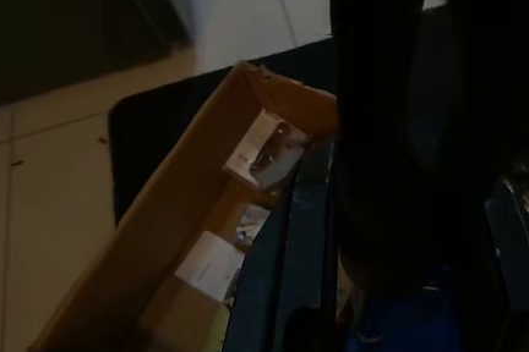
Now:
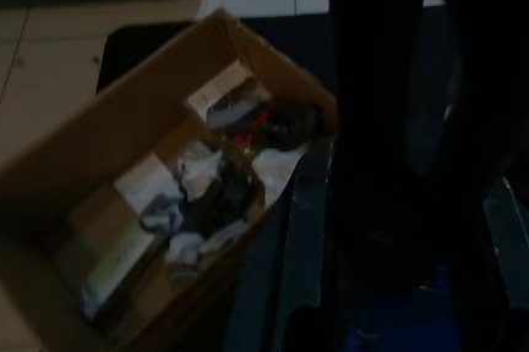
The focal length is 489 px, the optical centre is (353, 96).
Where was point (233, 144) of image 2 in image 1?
hidden
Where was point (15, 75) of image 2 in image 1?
[19, 178]
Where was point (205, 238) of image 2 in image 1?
hidden
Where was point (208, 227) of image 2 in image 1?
hidden
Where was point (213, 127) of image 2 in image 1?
[267, 185]
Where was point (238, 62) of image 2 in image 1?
[264, 112]
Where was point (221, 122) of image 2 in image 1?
[269, 178]
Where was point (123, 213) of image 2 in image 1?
[193, 300]
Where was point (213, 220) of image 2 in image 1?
hidden
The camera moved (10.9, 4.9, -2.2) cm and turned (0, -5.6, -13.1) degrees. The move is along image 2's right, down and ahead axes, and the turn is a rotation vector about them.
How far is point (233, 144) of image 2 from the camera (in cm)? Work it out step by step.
Same point in image 1: hidden, so can't triangulate
Depth ≈ 64.3 cm
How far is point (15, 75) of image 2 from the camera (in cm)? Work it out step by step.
Same point in image 1: (19, 178)
Lens distortion: too large to triangulate
Depth ≈ 78.3 cm
